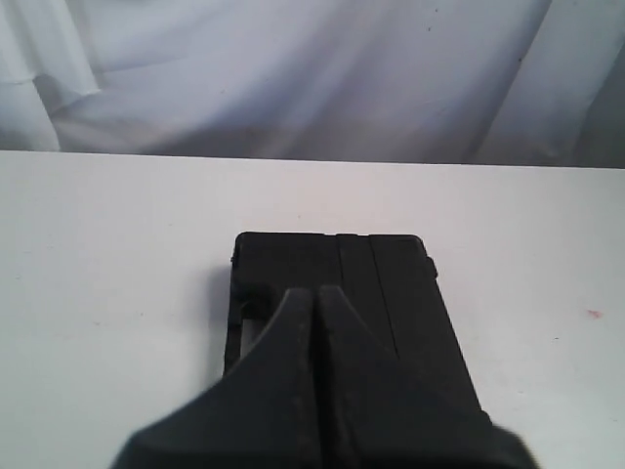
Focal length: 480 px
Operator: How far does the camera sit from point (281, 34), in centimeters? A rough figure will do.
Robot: 78 cm.
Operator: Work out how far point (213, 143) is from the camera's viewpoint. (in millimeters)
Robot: 893 mm.
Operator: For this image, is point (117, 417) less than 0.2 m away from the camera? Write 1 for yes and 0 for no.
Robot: 0
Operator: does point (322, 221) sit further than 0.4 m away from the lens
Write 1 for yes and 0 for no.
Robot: 1
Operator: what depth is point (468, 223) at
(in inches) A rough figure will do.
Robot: 26 in.
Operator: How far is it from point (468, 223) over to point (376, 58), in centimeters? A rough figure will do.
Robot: 35 cm.
